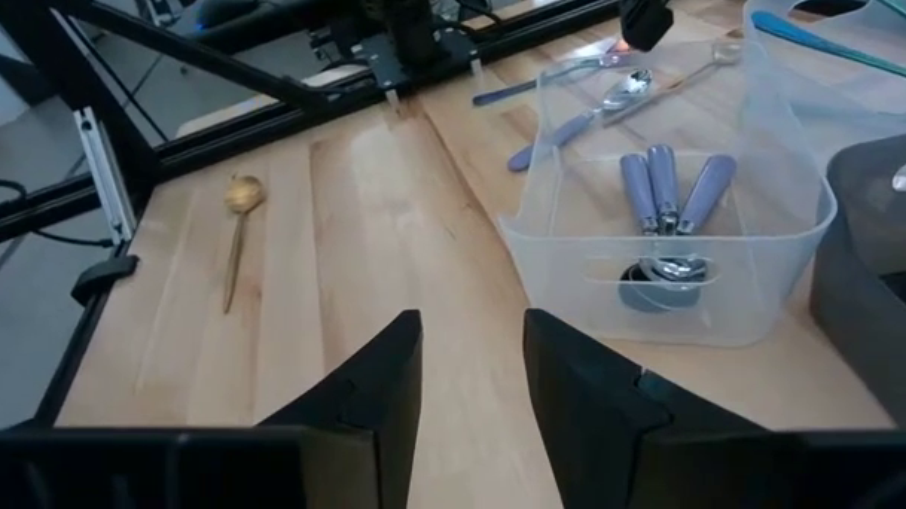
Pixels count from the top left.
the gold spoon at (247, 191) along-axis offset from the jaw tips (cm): 36
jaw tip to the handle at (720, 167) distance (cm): 30
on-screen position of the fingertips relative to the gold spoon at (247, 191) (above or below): below
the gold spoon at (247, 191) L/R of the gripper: left
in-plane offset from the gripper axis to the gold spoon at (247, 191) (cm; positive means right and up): (-19, -6)
